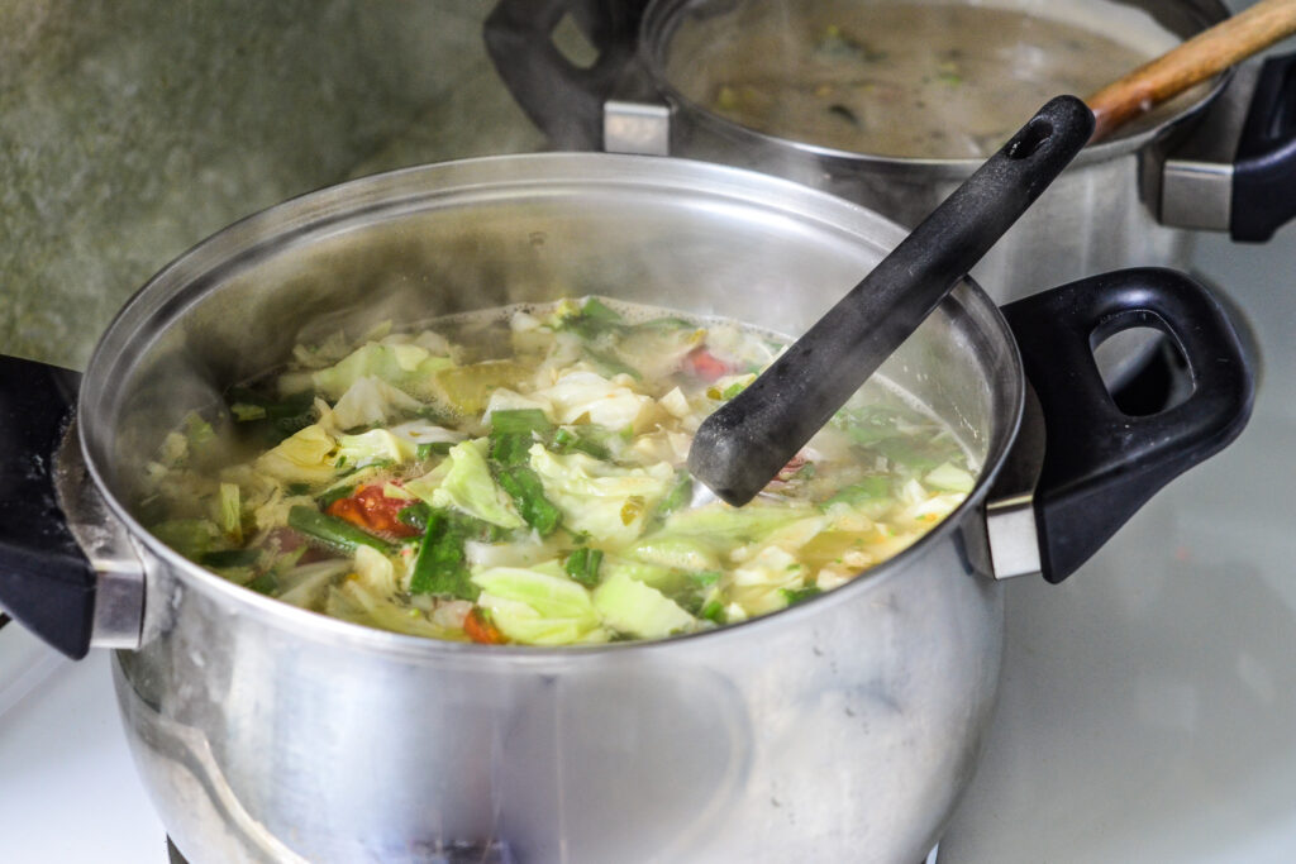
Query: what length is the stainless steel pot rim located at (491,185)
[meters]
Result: approx. 0.252 meters
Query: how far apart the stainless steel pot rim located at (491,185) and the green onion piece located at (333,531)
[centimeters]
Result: approx. 11.8 centimeters
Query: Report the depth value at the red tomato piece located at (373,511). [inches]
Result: approx. 21.5 inches
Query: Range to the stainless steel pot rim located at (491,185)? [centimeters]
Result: approx. 59.6 centimeters
